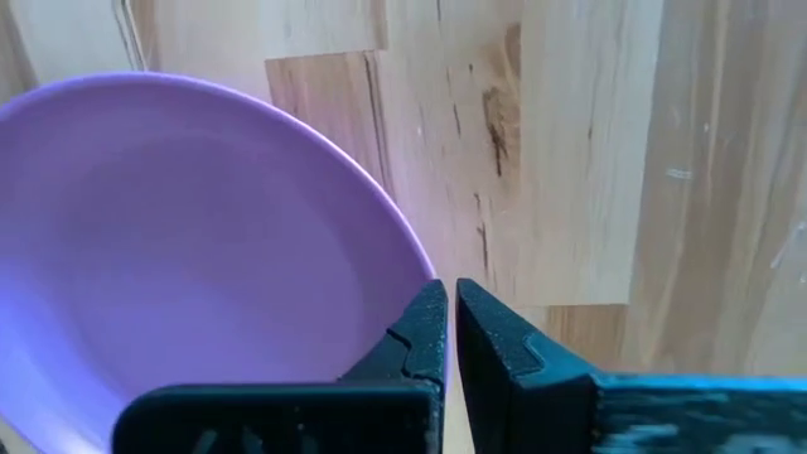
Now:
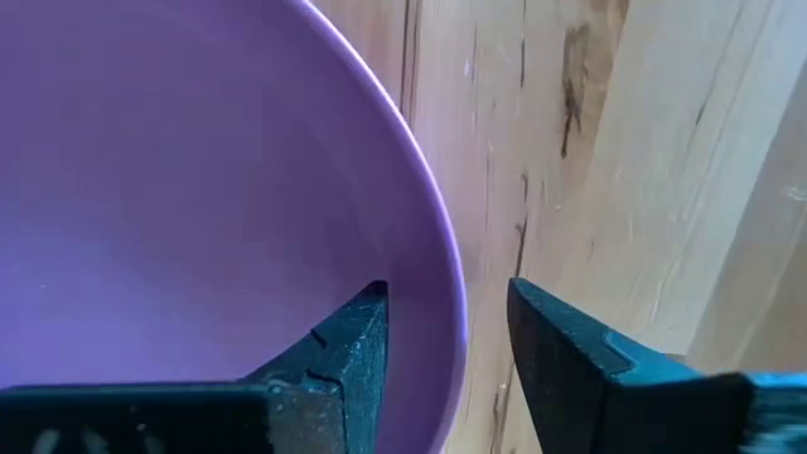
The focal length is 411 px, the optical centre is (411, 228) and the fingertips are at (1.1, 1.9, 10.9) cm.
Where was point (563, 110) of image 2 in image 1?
[491, 145]
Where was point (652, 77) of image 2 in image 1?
[550, 112]
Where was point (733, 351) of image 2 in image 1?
[662, 293]
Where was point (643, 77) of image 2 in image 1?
[543, 113]
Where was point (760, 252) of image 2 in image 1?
[662, 218]
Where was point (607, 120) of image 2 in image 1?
[525, 146]
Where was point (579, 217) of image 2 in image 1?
[521, 216]
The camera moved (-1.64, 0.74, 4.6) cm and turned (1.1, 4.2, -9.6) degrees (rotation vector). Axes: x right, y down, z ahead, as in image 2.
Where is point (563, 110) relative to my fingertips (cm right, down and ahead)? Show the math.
Same point in image 1: (491, 145)
Lens distortion: small
With the camera's turn undone = (491, 145) rotated by (-1.1, -4.2, 9.6) degrees = (472, 166)
Disparity in x = 472 − 563 = -91 px
Pixels from centre = 472 − 411 = 61 px
Depth = (focal length × move right − pixels from centre × move ahead) ÷ disparity = (411 × (-1.64) − 61 × 4.6) ÷ (-91) = (-674.04 − 280.6) ÷ (-91) = -954.64 ÷ (-91) = 10.5 cm
Right of the camera = (x − centre x) × depth ÷ focal length = (563 − 411) × 10.5 ÷ 411 = 3.9 cm
Down from the camera = (y − centre y) × depth ÷ focal length = (110 − 228) × 10.5 ÷ 411 = -3.0 cm
Offset = (right, down, depth) − fingertips = (3.9, -3.0, 10.5) − (1.1, 1.9, 10.9) = (2.8, -4.9, -0.4) cm
Is that point where the fingertips would close? no
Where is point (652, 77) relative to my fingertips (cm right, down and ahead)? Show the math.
Same point in image 1: (550, 112)
Lens distortion: small
With the camera's turn undone = (550, 112) rotated by (-1.1, -4.2, 9.6) degrees = (533, 145)
Disparity in x = 533 − 652 = -119 px
Pixels from centre = 533 − 411 = 122 px
Depth = (focal length × move right − pixels from centre × move ahead) ÷ disparity = (411 × (-1.64) − 122 × 4.6) ÷ (-119) = (-674.04 − 561.2) ÷ (-119) = -1235.24 ÷ (-119) = 10.4 cm
Right of the camera = (x − centre x) × depth ÷ focal length = (652 − 411) × 10.4 ÷ 411 = 6.1 cm
Down from the camera = (y − centre y) × depth ÷ focal length = (77 − 228) × 10.4 ÷ 411 = -3.8 cm
Offset = (right, down, depth) − fingertips = (6.1, -3.8, 10.4) − (1.1, 1.9, 10.9) = (5.0, -5.7, -0.5) cm
Is that point where the fingertips would close? no
